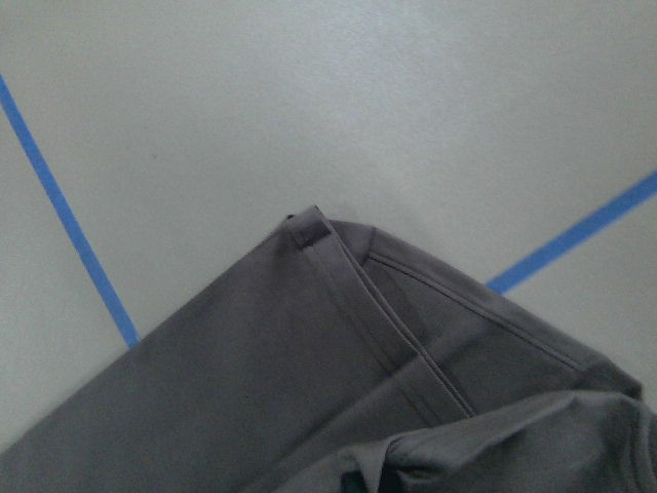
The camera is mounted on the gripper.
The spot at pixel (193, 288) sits 284 mm from the camera.
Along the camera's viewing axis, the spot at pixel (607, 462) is 221 mm out.
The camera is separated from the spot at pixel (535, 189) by 252 mm.
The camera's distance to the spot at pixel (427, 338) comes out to 251 mm.
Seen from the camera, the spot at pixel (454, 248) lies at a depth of 256 mm.
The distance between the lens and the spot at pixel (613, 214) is 243 mm.
